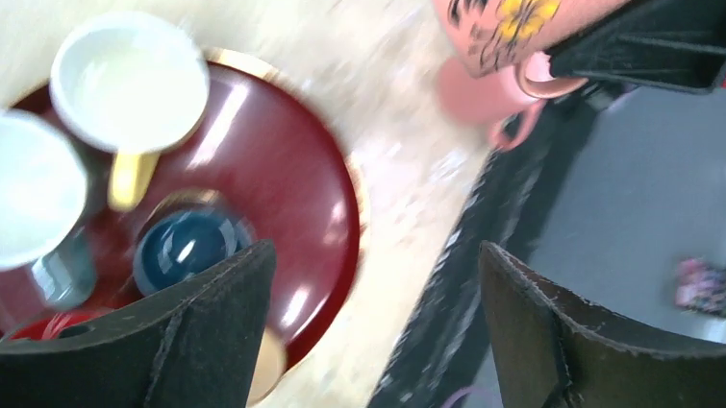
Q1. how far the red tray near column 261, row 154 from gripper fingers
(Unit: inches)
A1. About 10.3 in.

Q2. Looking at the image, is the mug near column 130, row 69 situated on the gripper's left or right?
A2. Left.

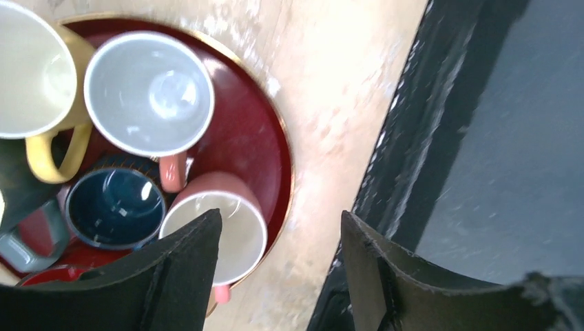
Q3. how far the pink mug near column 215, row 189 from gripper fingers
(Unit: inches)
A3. About 3.7 in.

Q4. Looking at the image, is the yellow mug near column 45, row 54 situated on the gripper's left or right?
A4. Left.

